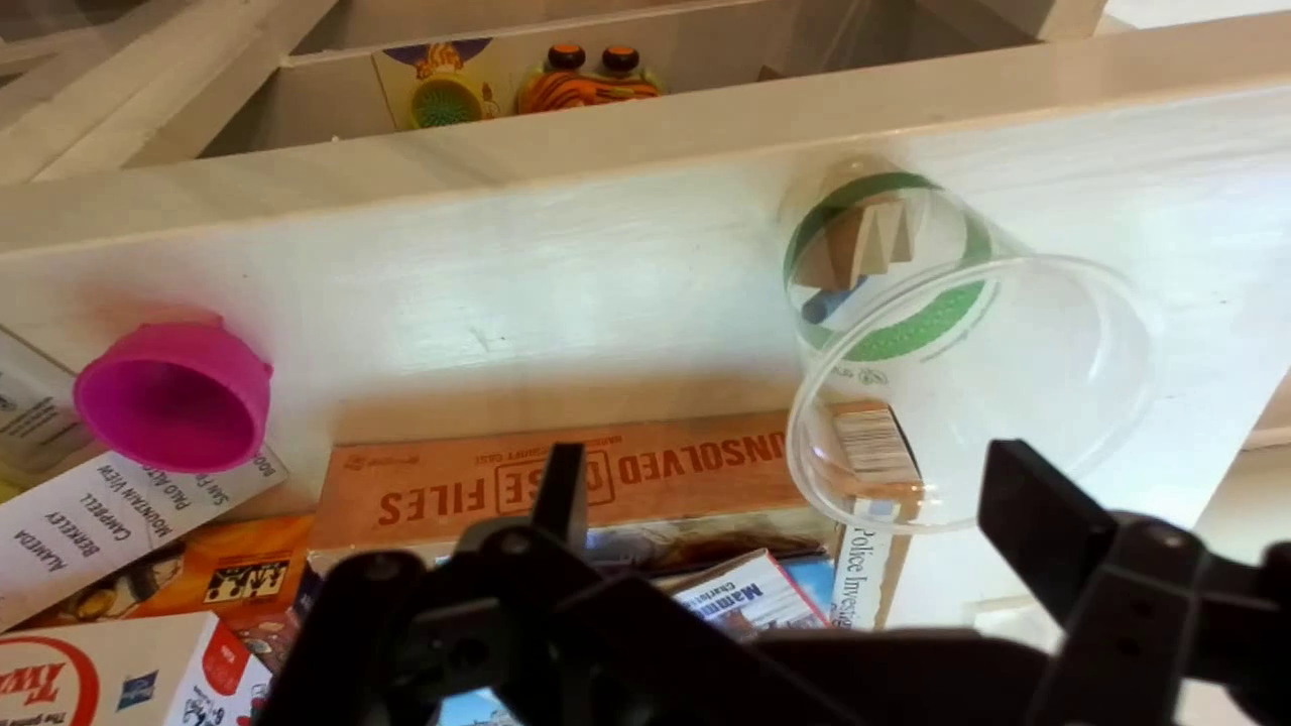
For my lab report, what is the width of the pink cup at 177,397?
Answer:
About 5.9 centimeters
